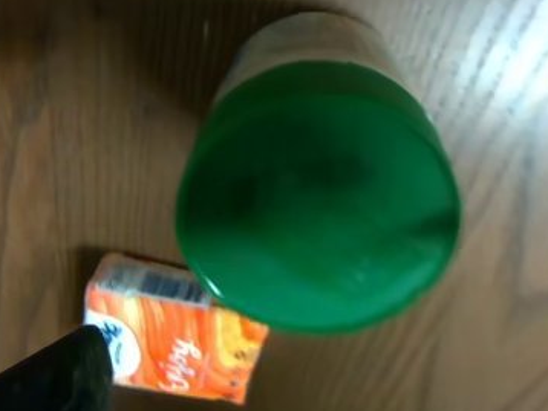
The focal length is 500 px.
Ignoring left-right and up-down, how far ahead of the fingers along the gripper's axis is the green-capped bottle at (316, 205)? 2.1 centimeters
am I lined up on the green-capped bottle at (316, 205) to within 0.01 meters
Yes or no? no
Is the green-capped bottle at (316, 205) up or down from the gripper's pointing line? up
